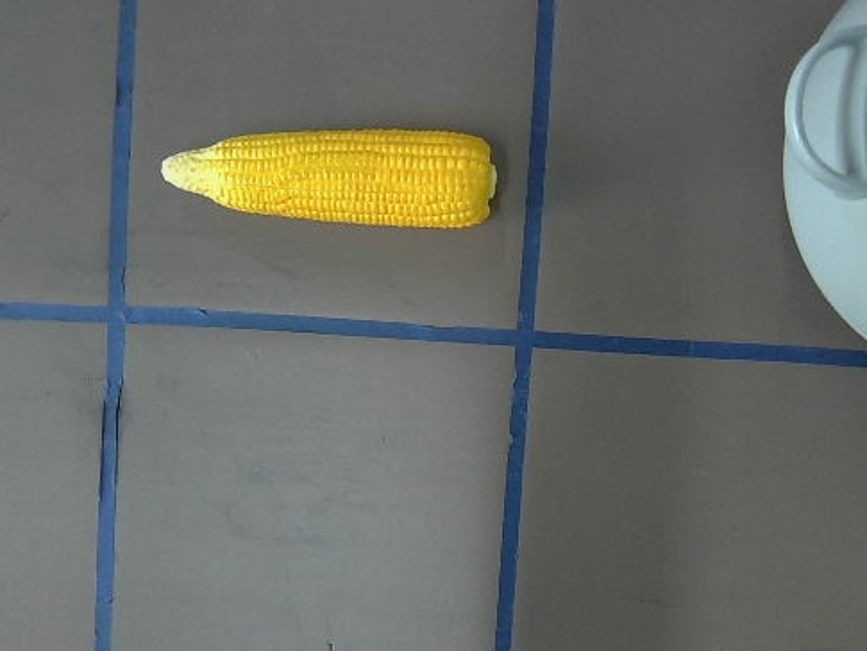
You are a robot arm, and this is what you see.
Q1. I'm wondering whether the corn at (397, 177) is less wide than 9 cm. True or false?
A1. true

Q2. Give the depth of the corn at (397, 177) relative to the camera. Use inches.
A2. 17.1

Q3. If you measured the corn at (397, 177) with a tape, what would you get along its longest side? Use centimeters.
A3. 18.4

